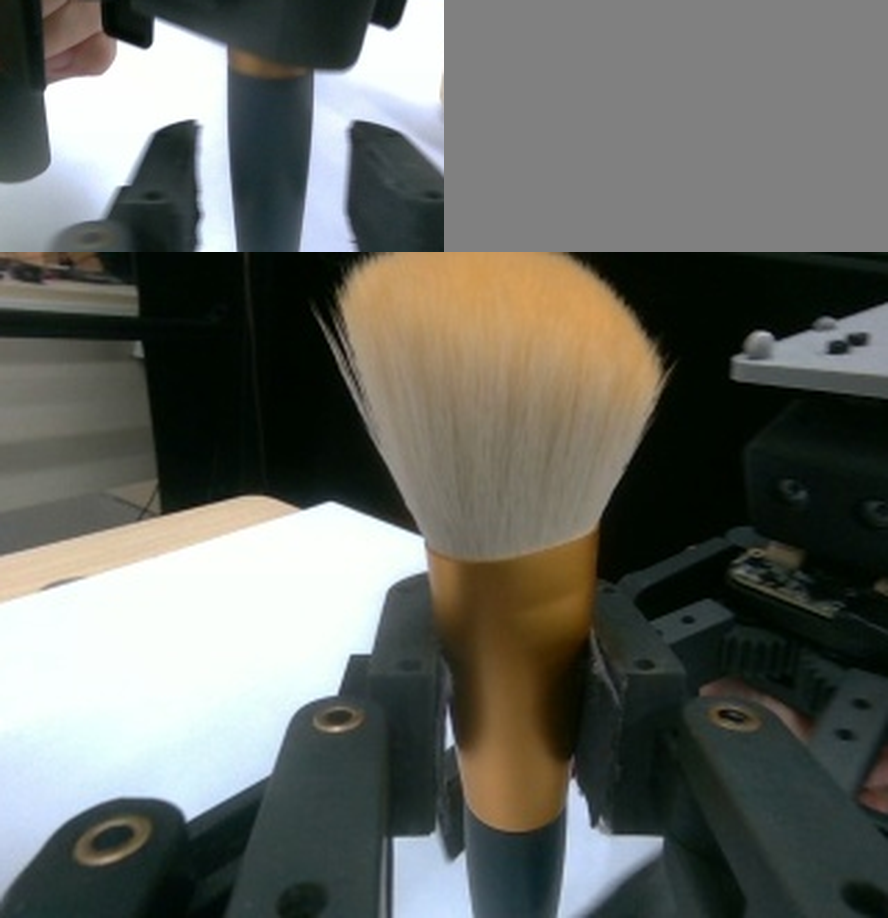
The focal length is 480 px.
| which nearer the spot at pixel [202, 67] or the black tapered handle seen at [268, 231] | black tapered handle seen at [268, 231] |
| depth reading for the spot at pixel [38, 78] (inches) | 4.3 |
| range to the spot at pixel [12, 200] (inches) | 11.3 |
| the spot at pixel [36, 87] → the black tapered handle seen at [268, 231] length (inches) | 2.4 |
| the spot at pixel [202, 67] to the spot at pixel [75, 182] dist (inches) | 5.7 |
